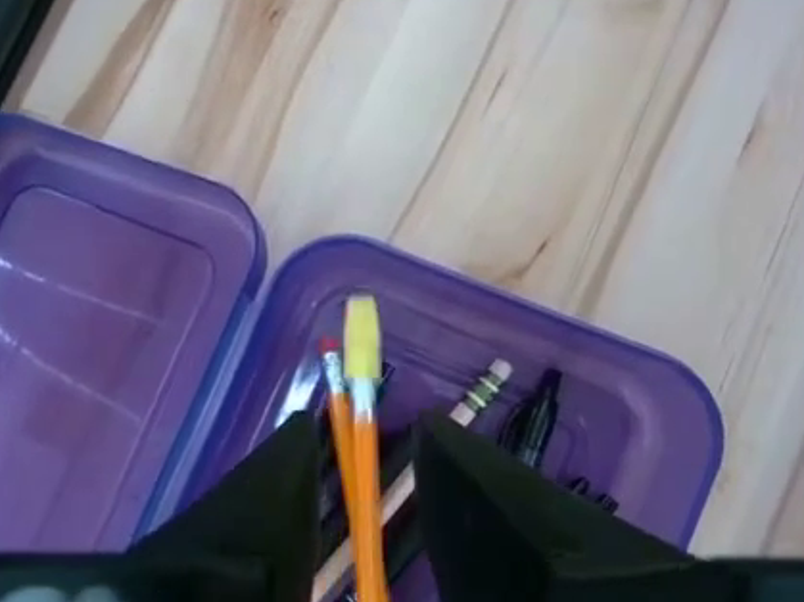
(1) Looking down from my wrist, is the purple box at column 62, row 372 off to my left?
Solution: yes
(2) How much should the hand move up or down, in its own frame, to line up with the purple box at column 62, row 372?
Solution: 37 mm down
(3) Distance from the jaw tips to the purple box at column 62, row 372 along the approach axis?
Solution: 113 mm
